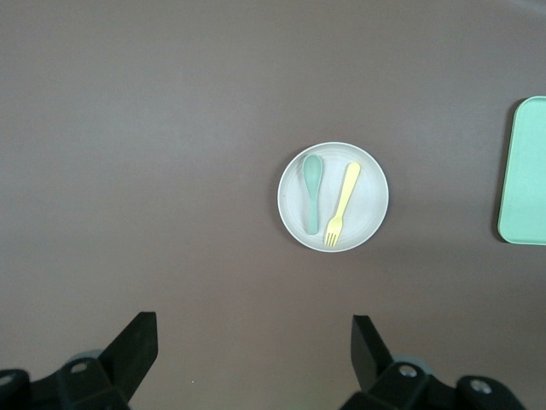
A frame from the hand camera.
Going by the picture, should the plate near 368,202 be shifted left or right to make it less off-centre?
a: right b: left
Answer:
b
If a waterline drawn on the image rose steadily from its bottom edge, which of the spoon near 311,162 or the fork near 334,226 would it reach last?
a: the spoon b: the fork
Answer:
a
